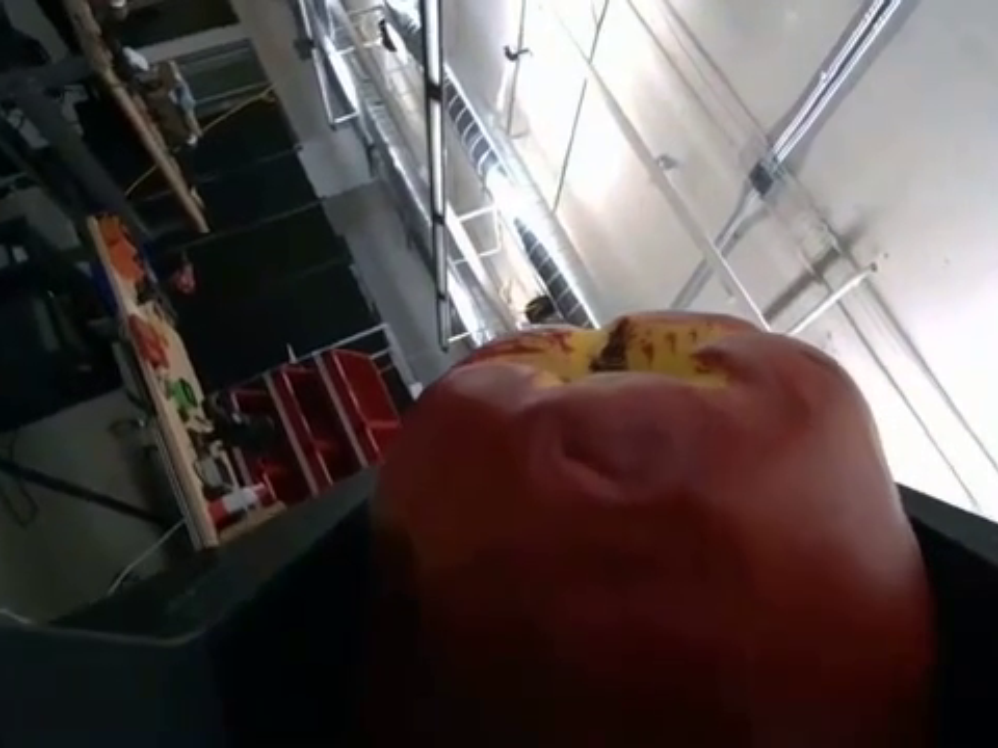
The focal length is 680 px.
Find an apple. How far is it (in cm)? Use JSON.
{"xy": [653, 584], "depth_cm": 6.8}
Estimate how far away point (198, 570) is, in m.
0.07
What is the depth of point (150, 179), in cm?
369.5
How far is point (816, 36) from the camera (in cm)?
257.8
